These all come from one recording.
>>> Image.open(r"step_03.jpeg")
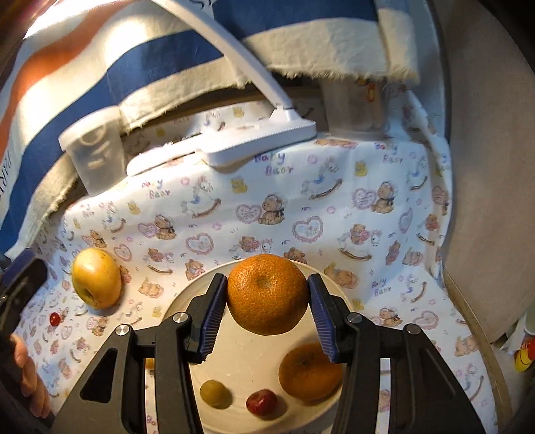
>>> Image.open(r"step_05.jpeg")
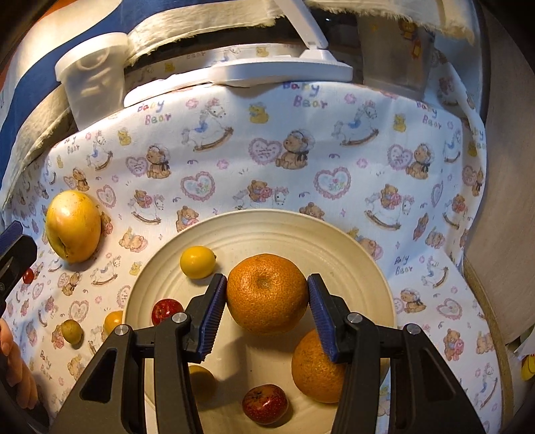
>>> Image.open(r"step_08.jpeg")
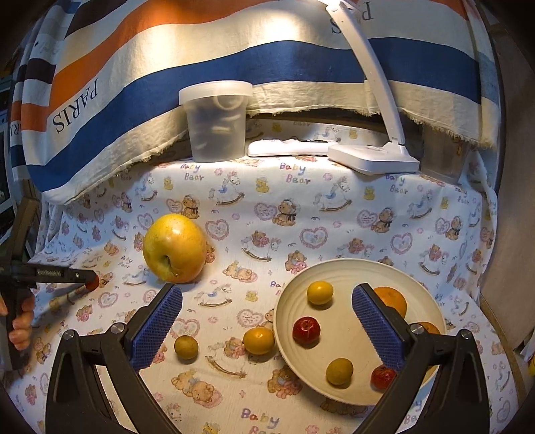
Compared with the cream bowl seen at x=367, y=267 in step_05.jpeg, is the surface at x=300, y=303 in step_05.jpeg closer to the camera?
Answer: yes
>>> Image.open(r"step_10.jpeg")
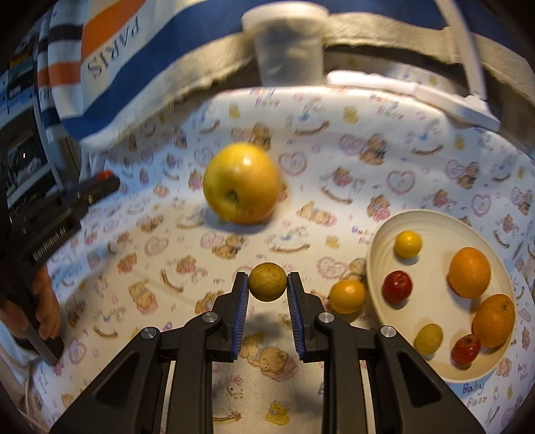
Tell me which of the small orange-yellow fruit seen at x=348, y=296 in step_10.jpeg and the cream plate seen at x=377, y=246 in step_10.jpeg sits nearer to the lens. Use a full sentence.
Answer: Between the small orange-yellow fruit seen at x=348, y=296 in step_10.jpeg and the cream plate seen at x=377, y=246 in step_10.jpeg, the one that comes first in depth is the small orange-yellow fruit.
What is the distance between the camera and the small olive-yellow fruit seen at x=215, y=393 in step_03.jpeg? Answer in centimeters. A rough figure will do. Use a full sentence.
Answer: The small olive-yellow fruit seen at x=215, y=393 in step_03.jpeg sits 12 cm from the camera.
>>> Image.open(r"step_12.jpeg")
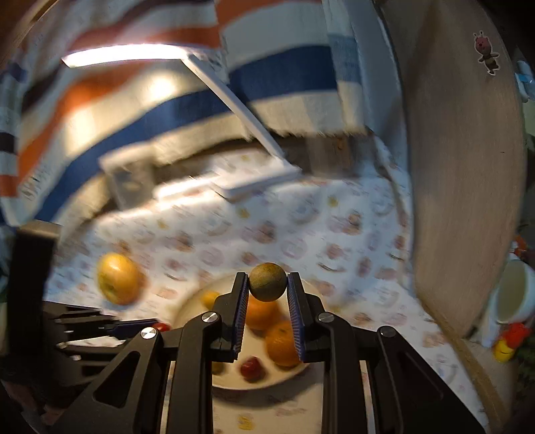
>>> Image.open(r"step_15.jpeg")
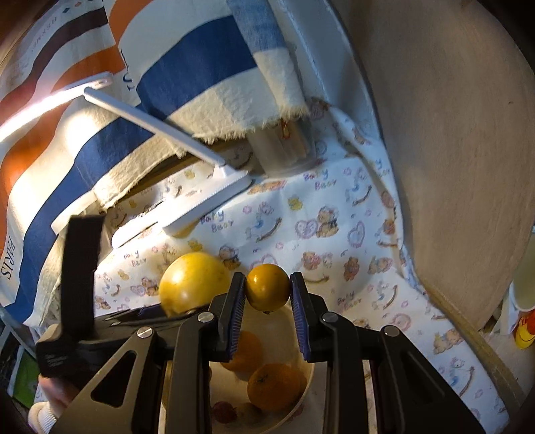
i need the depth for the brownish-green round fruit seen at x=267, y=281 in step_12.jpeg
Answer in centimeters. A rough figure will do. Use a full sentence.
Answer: The distance from the camera to the brownish-green round fruit seen at x=267, y=281 in step_12.jpeg is 11 cm.
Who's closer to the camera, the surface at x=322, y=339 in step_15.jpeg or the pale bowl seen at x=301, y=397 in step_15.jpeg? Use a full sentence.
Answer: For the surface at x=322, y=339 in step_15.jpeg versus the pale bowl seen at x=301, y=397 in step_15.jpeg, closer to the camera is the surface at x=322, y=339 in step_15.jpeg.
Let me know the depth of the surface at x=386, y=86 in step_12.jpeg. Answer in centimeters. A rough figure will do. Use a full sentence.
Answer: The distance from the camera to the surface at x=386, y=86 in step_12.jpeg is 24 cm.
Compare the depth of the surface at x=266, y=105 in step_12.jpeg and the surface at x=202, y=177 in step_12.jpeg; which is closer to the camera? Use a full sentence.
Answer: In the depth comparison of the surface at x=266, y=105 in step_12.jpeg and the surface at x=202, y=177 in step_12.jpeg, the closer one is the surface at x=266, y=105 in step_12.jpeg.
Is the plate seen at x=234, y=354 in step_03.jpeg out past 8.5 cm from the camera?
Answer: yes
